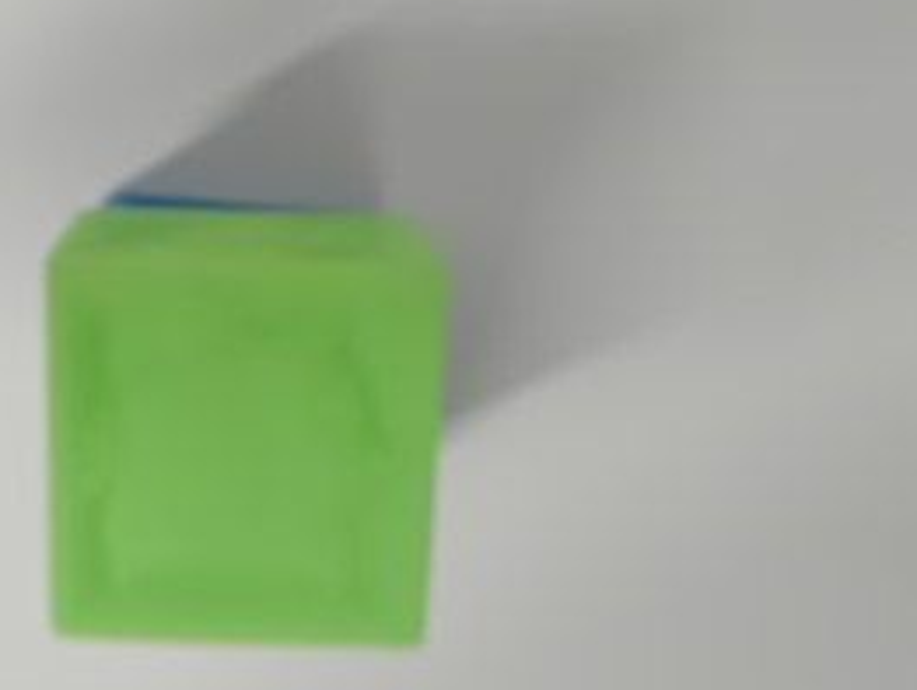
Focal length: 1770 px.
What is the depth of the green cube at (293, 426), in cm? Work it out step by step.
Physical size ≈ 5.1 cm
Edges: (53, 420), (435, 430)
Apparent size = √((435 − 53)² + (430 − 420)²) = 382 px
Distance = focal length × physical size ÷ apparent size = 1770 × 5.1 ÷ 382 = 23.6 cm
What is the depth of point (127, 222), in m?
0.29
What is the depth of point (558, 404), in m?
0.34
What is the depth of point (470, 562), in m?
0.35
